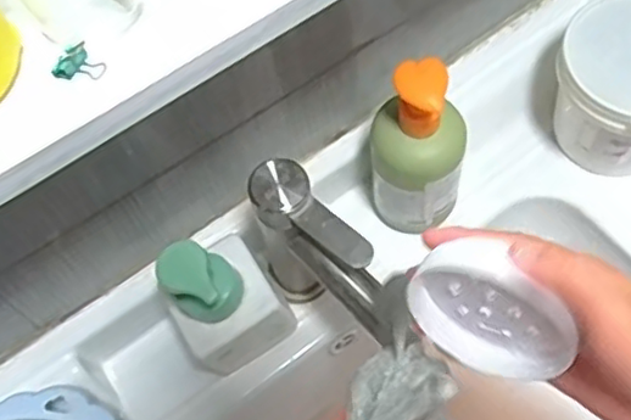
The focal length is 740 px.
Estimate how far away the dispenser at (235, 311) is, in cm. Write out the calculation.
Edge pixels: (180, 241), (258, 357)
Actual span ~ 10.3 cm
Span in the image = sqrt((258 - 180)**2 + (357 - 241)**2) = 140 px
Distance from the camera = focal length * actual span / span in the image = 740 * 10.3 / 140 = 54.4 cm
